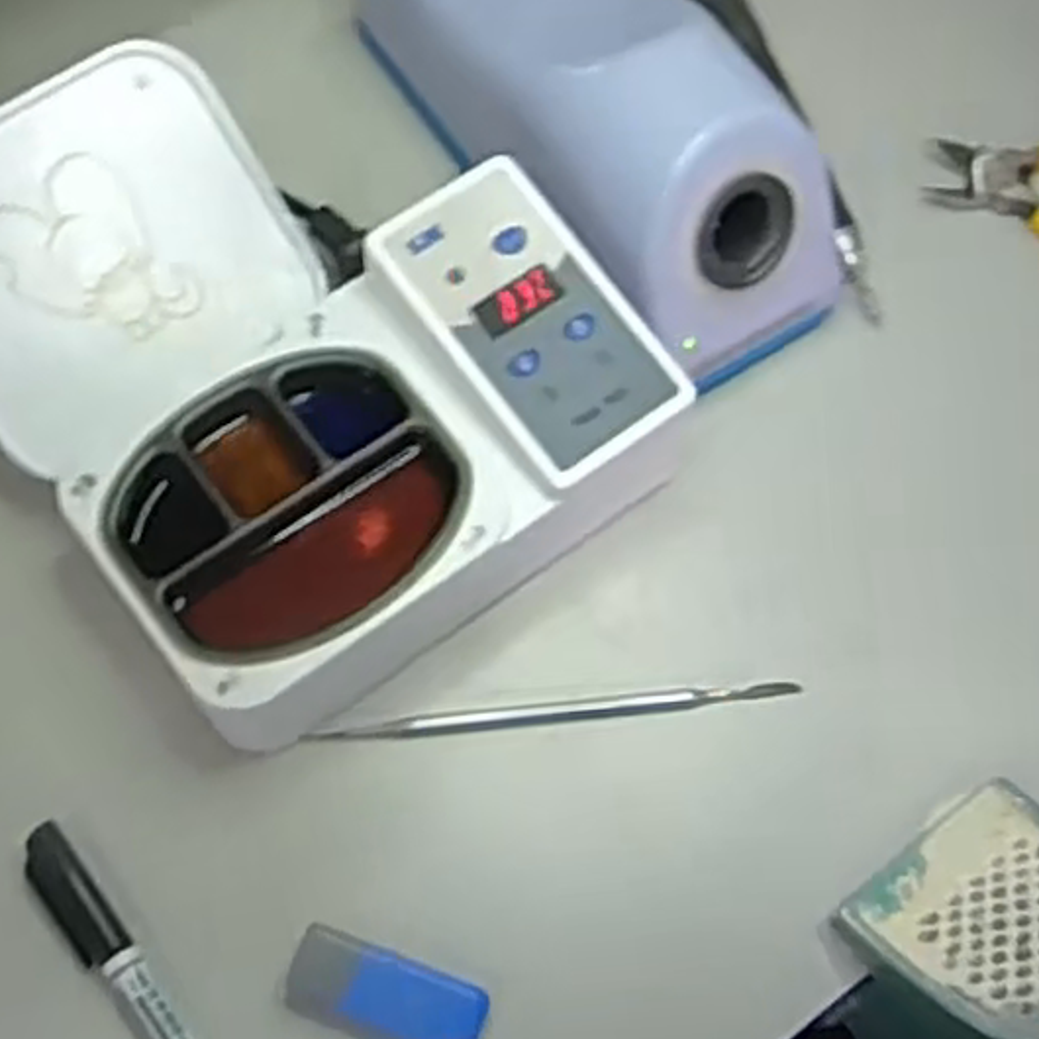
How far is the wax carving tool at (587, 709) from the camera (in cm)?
46.3
